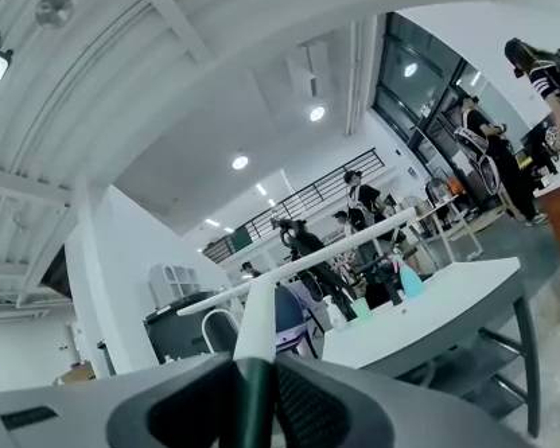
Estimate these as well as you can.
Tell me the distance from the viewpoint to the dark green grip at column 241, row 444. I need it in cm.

5.8

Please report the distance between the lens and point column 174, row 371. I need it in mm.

66

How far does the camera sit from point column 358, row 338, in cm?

64.6

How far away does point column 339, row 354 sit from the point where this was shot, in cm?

59.0

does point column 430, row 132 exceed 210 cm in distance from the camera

Yes.

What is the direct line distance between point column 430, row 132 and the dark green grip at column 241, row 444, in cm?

617.7

